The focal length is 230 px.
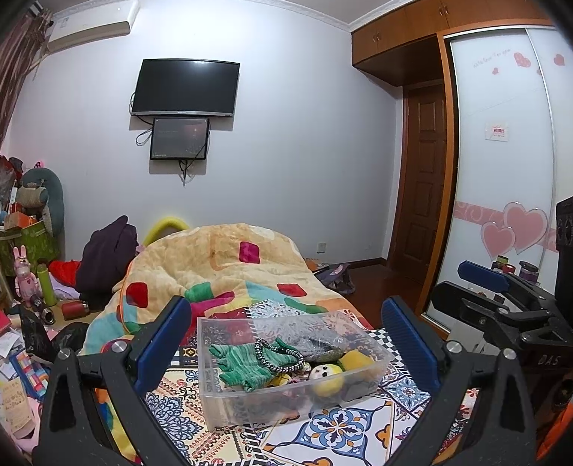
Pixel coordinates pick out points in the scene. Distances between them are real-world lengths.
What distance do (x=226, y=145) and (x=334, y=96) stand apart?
1.05 metres

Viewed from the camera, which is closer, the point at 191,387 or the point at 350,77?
the point at 191,387

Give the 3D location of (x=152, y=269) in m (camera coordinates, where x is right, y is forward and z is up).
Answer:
(-0.478, 0.717, -0.132)

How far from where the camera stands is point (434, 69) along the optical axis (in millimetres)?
1351

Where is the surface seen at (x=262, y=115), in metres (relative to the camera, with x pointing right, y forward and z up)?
(-0.179, 1.562, 0.878)

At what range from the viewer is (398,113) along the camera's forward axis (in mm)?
2051

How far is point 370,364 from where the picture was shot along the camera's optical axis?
0.826ft

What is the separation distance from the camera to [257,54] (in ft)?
4.56

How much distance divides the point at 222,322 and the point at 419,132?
7.816ft

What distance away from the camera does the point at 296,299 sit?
0.69 m

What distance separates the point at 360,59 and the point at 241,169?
4.995ft

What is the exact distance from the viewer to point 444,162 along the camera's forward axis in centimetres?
164.4

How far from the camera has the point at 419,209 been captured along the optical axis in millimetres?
1983

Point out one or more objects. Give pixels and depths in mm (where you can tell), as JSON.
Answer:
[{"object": "knitted green glove", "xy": [246, 365], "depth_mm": 228}, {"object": "round yellow plush", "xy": [326, 378], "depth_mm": 225}, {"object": "clear rectangular plastic bin", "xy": [249, 406]}]

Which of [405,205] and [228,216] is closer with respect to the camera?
[228,216]

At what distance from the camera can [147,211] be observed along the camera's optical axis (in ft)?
4.62

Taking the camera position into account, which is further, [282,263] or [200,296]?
[282,263]

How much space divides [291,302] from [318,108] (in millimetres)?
1670
